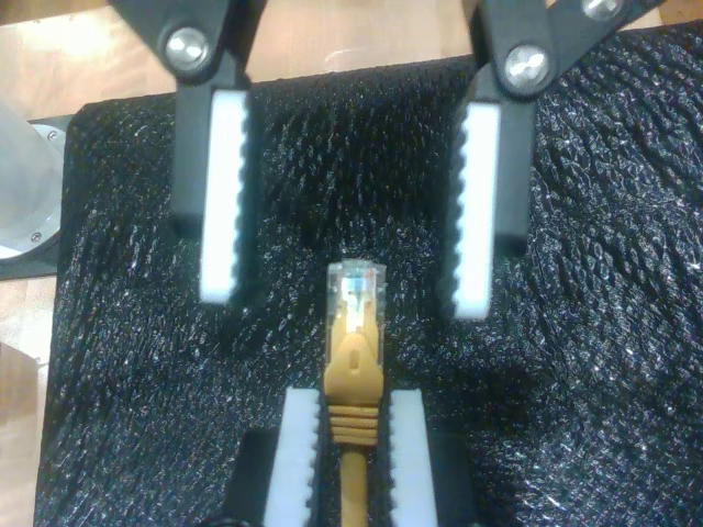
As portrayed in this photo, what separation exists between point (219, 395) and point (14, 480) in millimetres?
191

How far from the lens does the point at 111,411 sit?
0.41 metres

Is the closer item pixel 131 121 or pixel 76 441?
pixel 76 441

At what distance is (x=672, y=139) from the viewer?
40.8cm

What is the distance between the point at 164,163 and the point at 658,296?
12.68 inches

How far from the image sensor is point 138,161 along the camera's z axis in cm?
46.0

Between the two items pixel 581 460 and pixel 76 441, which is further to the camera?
pixel 76 441

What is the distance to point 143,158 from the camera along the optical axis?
1.510 feet

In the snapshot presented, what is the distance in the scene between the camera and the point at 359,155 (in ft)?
1.43

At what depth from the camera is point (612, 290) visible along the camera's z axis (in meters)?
0.39

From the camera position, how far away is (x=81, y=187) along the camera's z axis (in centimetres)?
46.3

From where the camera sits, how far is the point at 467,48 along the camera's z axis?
1.897ft

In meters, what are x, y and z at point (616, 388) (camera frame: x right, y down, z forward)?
(0.140, 0.069, 0.366)

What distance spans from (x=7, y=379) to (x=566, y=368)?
15.67 inches

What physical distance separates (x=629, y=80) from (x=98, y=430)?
1.298 ft

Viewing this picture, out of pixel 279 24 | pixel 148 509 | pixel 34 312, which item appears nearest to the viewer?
pixel 148 509

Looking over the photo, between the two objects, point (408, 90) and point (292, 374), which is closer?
point (292, 374)

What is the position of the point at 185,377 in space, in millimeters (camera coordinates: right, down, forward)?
(-106, 71, 410)

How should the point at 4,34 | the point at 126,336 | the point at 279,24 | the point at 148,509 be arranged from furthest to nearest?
the point at 4,34 > the point at 279,24 > the point at 126,336 > the point at 148,509

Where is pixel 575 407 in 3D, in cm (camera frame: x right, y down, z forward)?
(11.7, 8.0, 36.6)

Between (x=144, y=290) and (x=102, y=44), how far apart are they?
1.098ft

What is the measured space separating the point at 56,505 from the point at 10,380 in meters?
0.14

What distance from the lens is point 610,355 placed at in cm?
37.3
